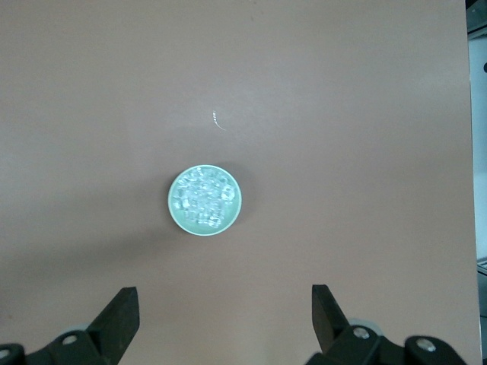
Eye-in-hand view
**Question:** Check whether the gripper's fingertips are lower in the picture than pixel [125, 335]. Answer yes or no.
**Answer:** No.

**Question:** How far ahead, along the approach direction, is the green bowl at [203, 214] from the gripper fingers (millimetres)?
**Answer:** 407 mm from the fingertips.

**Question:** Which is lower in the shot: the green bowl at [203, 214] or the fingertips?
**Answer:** In the shot, the fingertips appear lower than the green bowl at [203, 214].

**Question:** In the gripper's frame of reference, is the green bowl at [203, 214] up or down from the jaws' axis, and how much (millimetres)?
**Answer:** You'd move 48 mm down.

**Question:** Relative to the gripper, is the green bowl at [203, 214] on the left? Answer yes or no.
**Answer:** Yes.

